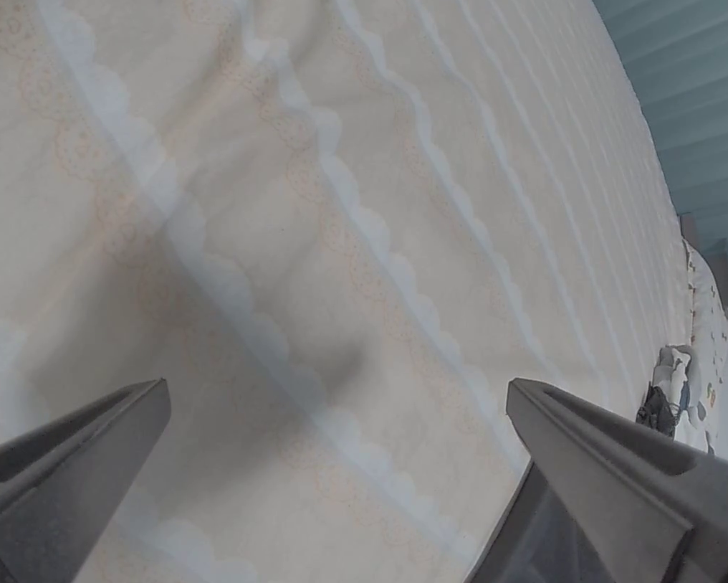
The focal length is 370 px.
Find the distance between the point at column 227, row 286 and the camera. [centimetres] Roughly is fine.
13 centimetres or so.
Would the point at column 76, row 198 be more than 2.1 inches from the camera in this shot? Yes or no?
yes
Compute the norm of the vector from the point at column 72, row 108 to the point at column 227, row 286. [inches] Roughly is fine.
They're about 3 inches apart.
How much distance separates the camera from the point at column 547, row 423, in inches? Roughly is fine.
Around 3 inches.
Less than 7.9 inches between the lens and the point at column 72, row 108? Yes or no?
yes
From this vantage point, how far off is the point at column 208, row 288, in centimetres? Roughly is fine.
It's about 13 centimetres away.
